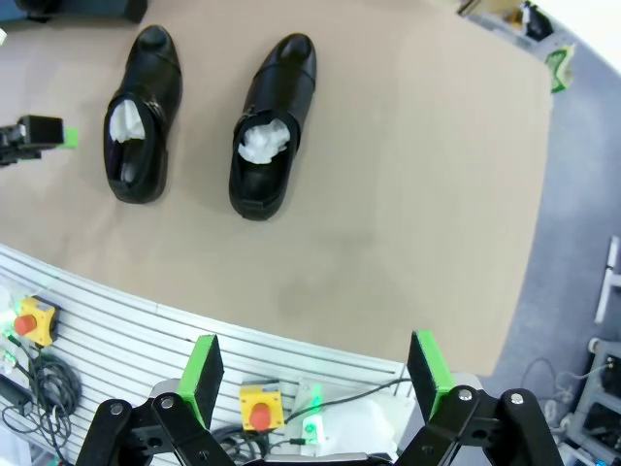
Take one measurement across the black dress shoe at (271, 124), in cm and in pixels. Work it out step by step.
Actual span ≈ 7.3 cm
Opposite edges: (242, 116), (301, 134)
Span in pixels = √((301 − 242)² + (134 − 116)²) = 62 px
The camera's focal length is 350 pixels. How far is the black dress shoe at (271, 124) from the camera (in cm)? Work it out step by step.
Depth = focal length × actual span ÷ span in pixels = 350 × 7.3 ÷ 62 = 41.2 cm
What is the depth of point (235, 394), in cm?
62.0
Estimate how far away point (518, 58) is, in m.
0.508
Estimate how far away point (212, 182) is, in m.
0.472
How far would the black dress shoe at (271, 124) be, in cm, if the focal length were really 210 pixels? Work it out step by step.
Depth = focal length × actual span ÷ span in pixels = 210 × 7.3 ÷ 62 = 24.7 cm
